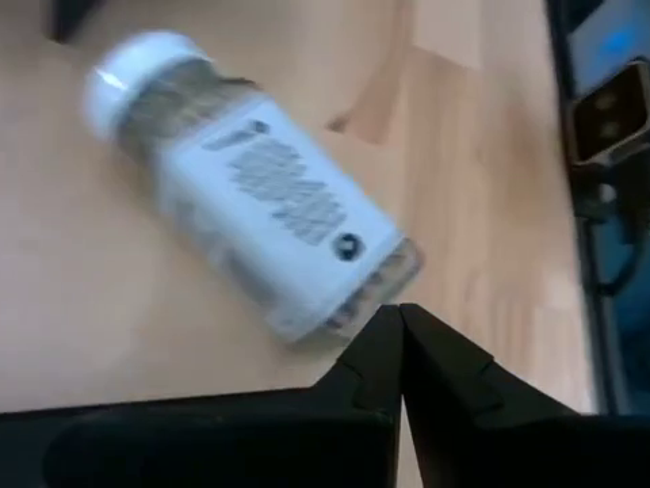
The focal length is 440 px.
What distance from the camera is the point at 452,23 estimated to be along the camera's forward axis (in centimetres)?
26.0

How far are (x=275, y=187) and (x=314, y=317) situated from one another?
0.136 ft

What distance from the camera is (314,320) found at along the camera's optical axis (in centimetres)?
12.5

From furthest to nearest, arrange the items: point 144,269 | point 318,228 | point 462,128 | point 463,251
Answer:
point 462,128 > point 463,251 > point 144,269 > point 318,228

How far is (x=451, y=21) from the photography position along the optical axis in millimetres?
261

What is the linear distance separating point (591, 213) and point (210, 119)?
0.20 meters

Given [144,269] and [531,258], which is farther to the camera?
[531,258]

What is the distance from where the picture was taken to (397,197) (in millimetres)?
201

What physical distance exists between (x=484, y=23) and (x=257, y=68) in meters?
0.16

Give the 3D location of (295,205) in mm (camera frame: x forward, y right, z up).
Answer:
(135, -9, 12)

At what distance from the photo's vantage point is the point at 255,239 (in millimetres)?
127

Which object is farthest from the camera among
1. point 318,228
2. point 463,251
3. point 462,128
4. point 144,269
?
point 462,128

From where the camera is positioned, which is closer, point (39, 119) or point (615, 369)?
point (39, 119)

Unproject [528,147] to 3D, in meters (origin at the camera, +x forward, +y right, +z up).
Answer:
(0.240, 0.114, 0.054)

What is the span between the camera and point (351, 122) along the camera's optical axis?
0.21m

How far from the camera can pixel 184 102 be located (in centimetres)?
13.8

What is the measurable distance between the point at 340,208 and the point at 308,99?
89 millimetres

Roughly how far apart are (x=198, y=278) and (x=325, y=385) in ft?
0.35

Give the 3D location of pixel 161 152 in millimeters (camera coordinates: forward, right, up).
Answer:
(133, -48, 27)

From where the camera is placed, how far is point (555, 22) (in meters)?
0.29

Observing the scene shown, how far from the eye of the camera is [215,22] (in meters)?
0.21

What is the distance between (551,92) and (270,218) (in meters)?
0.22
